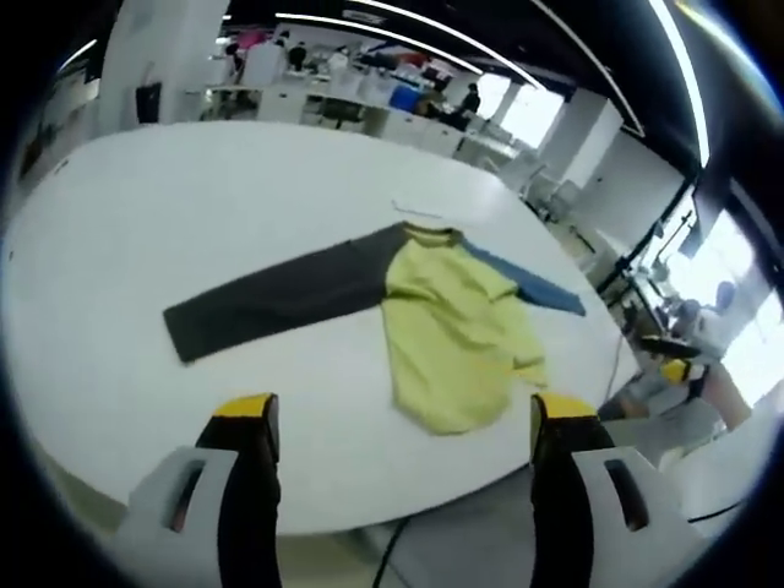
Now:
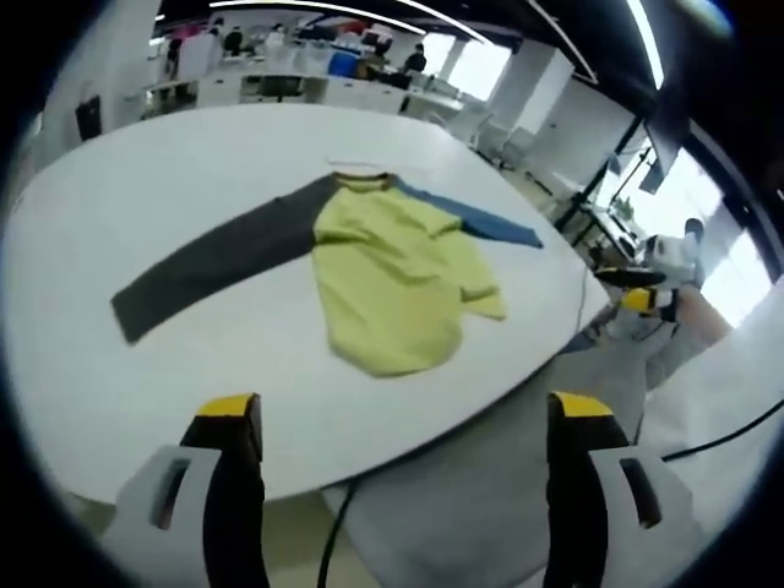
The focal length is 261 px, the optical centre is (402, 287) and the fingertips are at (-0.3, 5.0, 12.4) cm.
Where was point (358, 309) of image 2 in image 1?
[421, 368]
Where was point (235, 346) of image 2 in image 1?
[299, 388]
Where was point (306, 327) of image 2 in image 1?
[372, 380]
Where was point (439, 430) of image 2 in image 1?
[479, 484]
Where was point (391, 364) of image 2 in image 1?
[446, 423]
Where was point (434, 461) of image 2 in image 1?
[473, 512]
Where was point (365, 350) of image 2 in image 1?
[425, 408]
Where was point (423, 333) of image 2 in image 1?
[476, 397]
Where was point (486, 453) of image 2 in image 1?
[515, 506]
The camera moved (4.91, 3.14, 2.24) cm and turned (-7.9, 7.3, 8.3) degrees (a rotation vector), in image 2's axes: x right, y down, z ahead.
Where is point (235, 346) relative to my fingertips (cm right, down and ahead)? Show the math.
In image 1: (299, 388)
Lens distortion: too large to triangulate
Depth by eye: about 23.2 cm
Right of the camera: about -17.8 cm
Down from the camera: about 6.3 cm
From the fingertips = (right, down, depth) - fingertips = (-17.8, 6.3, 23.2) - (-0.3, 5.0, 12.4) = (-17.5, 1.3, 10.8) cm
Is that point where the fingertips would close? no
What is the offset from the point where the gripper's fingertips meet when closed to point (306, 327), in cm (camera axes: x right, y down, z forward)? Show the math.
In image 1: (372, 380)
Lens distortion: too large to triangulate
Depth by eye: about 28.0 cm
Right of the camera: about -10.9 cm
Down from the camera: about 4.6 cm
From the fingertips = (right, down, depth) - fingertips = (-10.9, 4.6, 28.0) - (-0.3, 5.0, 12.4) = (-10.6, -0.4, 15.6) cm
Is that point where the fingertips would close? no
